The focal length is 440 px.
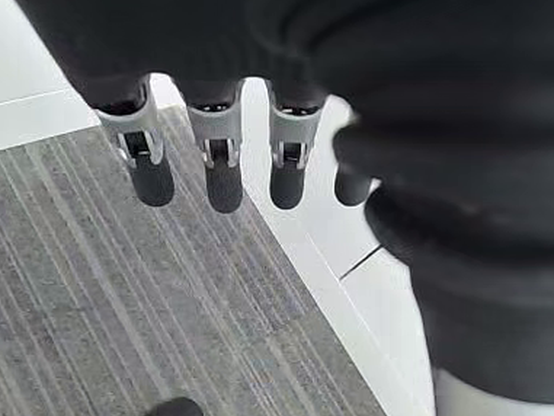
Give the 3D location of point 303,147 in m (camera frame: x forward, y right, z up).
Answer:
(0.168, 0.010, 0.023)

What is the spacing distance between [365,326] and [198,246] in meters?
0.27

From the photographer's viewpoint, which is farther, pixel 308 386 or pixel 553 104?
pixel 308 386

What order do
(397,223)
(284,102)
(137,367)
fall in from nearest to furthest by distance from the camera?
1. (397,223)
2. (284,102)
3. (137,367)

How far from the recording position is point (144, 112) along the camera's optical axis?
0.14m

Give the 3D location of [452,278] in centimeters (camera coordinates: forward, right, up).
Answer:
(6.0, 2.5, -1.0)

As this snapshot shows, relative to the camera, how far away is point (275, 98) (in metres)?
0.14

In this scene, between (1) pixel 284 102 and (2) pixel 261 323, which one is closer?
(1) pixel 284 102

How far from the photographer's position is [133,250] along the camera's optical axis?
23.62 inches

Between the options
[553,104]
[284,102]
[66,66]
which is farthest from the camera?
[284,102]

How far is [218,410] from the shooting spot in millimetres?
561

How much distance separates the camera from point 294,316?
0.63 meters

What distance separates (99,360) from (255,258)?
23.8 cm

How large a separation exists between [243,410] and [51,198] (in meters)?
0.37

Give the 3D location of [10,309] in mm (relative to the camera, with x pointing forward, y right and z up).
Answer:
(537, -311, -119)

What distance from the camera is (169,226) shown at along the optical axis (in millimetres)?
626

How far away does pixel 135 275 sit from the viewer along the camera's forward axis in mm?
590

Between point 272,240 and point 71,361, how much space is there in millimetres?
302

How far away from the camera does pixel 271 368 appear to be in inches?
23.52

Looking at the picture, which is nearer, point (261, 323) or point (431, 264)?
point (431, 264)

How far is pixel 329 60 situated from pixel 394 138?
0.01m

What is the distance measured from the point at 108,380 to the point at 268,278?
241 mm

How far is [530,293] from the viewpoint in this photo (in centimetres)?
5.3
